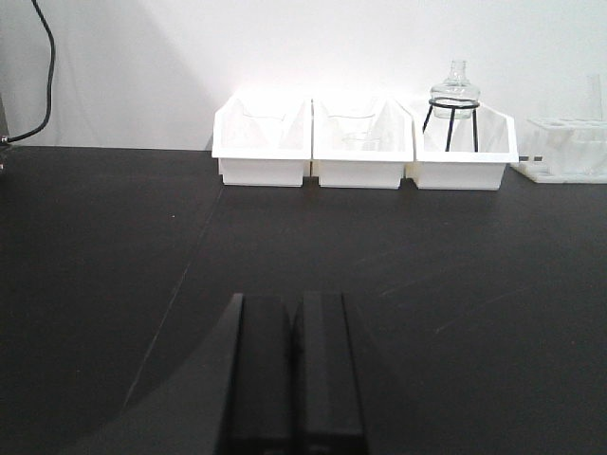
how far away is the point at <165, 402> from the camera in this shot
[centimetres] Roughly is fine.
Estimated at 7 centimetres.
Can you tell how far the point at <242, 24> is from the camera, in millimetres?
Approximately 830 millimetres.
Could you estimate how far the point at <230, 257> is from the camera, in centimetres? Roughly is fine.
I'd estimate 53 centimetres.
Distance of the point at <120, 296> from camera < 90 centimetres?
yes
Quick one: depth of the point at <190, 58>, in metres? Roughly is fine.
The point at <190, 58> sits about 0.85 metres away.
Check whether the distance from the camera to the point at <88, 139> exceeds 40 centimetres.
yes
